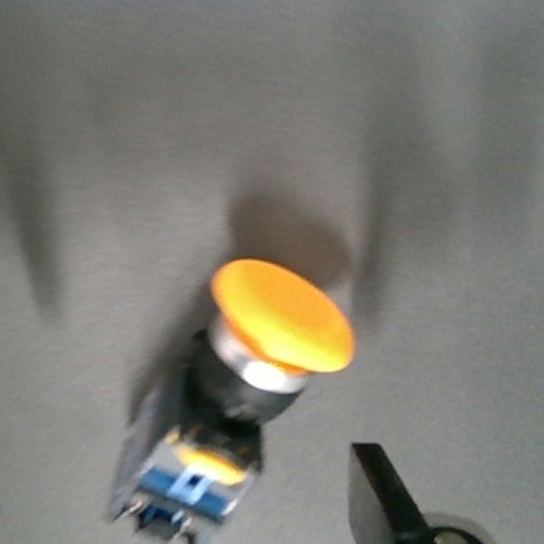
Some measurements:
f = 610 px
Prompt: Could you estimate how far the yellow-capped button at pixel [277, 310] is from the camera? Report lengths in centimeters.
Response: 15.0 cm

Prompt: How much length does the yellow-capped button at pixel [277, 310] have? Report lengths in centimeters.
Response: 3.8 cm

